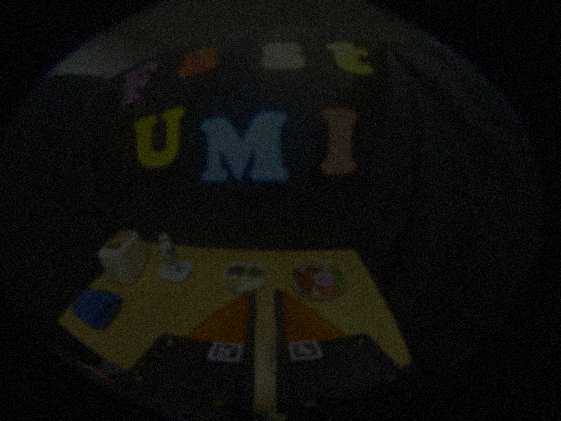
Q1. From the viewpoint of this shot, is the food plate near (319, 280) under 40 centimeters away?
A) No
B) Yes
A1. A

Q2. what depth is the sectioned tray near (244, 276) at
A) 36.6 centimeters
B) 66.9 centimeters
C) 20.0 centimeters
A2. B

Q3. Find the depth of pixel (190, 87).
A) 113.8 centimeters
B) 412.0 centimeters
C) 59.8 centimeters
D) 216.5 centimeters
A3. C

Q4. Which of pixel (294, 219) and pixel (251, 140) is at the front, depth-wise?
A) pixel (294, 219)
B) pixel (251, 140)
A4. B

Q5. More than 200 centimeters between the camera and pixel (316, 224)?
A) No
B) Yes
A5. A

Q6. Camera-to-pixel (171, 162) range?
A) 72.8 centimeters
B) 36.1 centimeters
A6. A

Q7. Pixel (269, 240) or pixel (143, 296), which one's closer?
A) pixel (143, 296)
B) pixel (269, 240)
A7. A

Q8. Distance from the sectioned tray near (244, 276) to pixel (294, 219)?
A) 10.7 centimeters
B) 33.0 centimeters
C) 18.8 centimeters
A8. B

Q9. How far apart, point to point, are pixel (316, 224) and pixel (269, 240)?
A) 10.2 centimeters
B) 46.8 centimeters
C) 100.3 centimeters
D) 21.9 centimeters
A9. D

